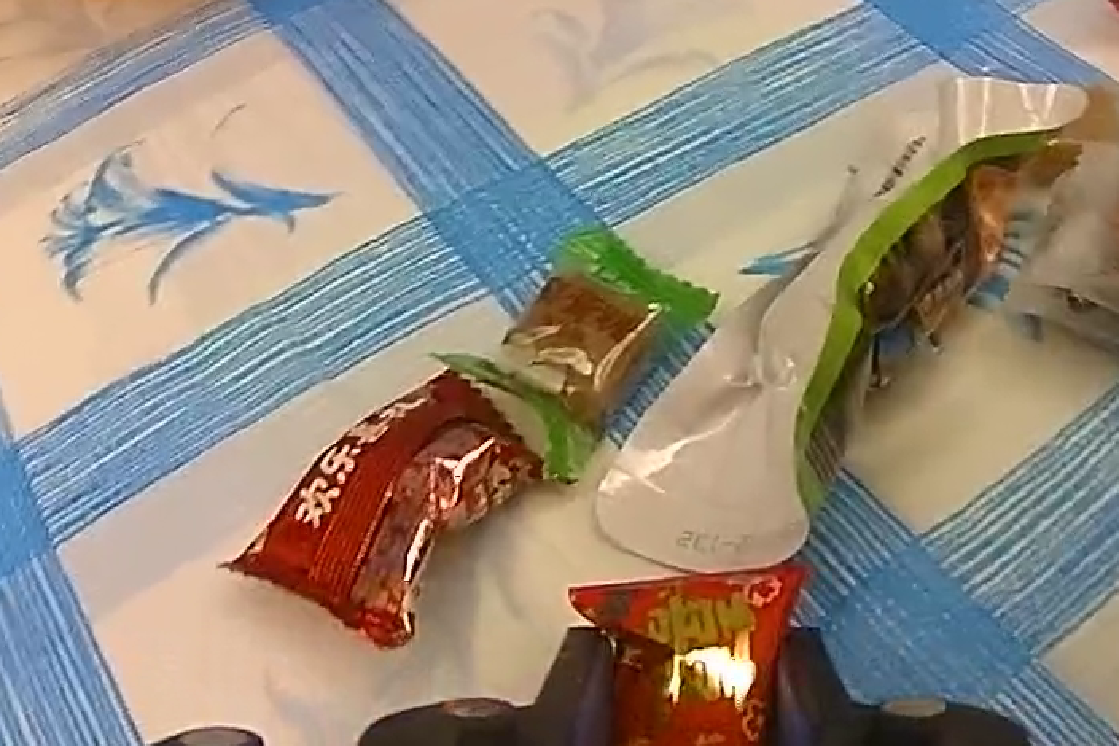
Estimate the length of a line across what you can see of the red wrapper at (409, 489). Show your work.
Actual size: about 4.3 cm
Edges: (316, 605), (486, 396)
Size in pixels = sqrt((486 - 316)^2 + (605 - 396)^2) = 269 px
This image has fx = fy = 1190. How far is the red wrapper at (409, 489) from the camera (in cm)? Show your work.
Depth = focal length * actual size / size in pixels = 1190 * 4.3 / 269 = 19.0 cm
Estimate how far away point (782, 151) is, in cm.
24.4
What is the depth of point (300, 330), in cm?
21.6
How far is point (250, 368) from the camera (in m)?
0.211
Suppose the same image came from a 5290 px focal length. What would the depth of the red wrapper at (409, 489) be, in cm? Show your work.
Depth = focal length * actual size / size in pixels = 5290 * 4.3 / 269 = 84.6 cm
